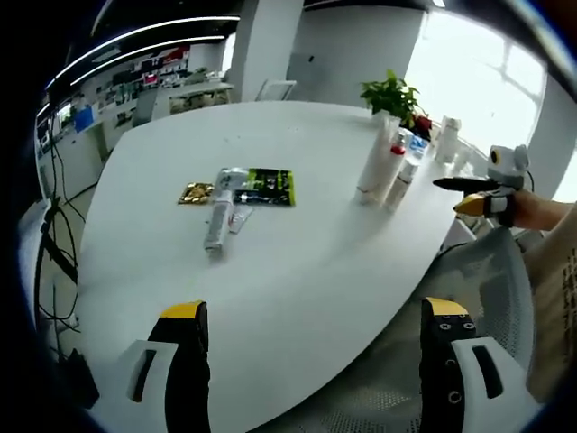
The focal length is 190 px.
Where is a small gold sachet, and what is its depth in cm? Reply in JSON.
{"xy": [195, 192], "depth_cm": 31.8}
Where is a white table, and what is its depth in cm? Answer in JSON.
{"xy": [297, 262], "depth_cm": 26.0}
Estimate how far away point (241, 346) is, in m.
0.165
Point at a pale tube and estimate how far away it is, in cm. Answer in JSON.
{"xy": [217, 225], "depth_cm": 23.9}
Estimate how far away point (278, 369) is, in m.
0.155
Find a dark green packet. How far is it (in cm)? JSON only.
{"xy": [267, 187], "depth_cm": 36.2}
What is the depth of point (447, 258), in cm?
28.9
